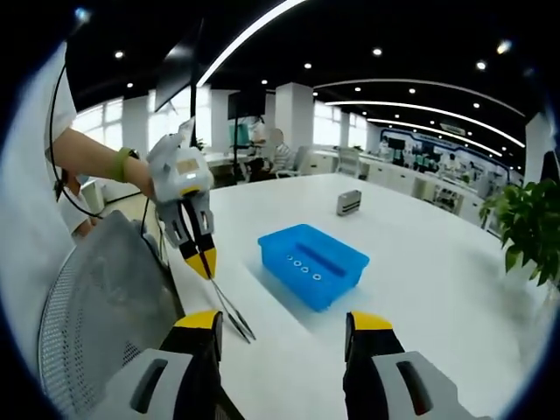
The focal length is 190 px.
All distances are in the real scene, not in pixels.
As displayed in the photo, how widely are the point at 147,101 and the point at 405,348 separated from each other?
489.7 centimetres

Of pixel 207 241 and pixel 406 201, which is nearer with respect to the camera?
pixel 207 241

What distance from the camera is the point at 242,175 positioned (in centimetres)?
248.4

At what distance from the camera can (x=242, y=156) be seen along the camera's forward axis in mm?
2231

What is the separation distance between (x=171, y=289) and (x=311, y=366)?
0.260 metres

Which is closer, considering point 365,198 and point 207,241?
point 207,241

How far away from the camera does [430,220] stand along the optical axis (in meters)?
0.579

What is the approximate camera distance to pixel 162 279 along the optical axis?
27.1 centimetres

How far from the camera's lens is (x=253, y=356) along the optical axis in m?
0.180

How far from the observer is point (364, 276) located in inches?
12.44

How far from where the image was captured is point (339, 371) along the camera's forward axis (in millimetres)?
159

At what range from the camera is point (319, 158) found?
11.211ft

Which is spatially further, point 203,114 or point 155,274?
point 203,114

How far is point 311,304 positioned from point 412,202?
862mm

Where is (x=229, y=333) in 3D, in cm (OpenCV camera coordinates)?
(-6.9, 14.3, 20.7)

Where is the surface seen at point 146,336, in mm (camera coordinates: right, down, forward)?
(-162, 133, 146)

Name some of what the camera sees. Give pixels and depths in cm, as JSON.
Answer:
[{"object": "container", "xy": [313, 262], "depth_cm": 34.9}]

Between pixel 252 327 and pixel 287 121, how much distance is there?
4308 millimetres
